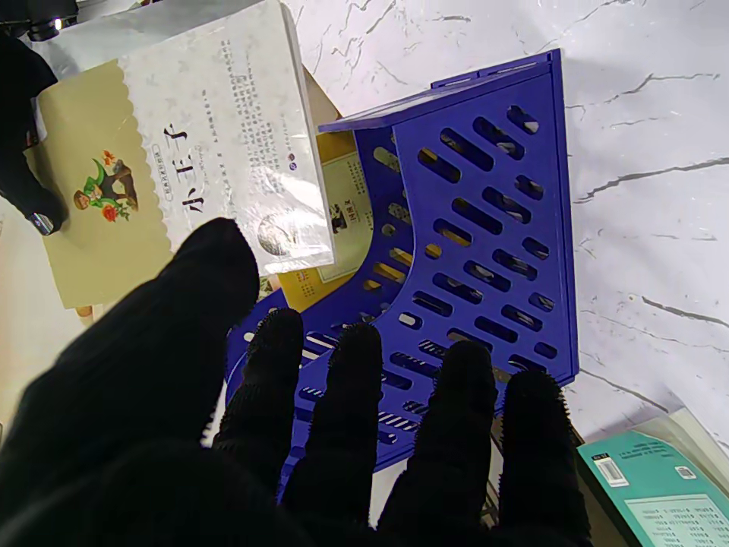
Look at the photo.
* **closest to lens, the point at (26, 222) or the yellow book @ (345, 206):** yellow book @ (345, 206)
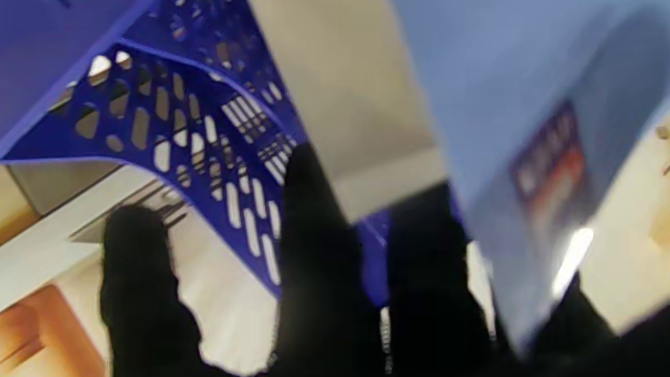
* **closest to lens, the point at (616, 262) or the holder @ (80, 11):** holder @ (80, 11)
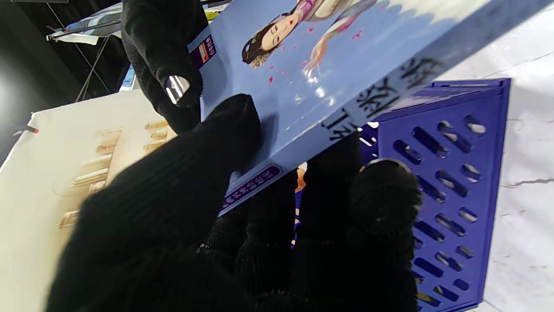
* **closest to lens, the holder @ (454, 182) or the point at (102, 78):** holder @ (454, 182)
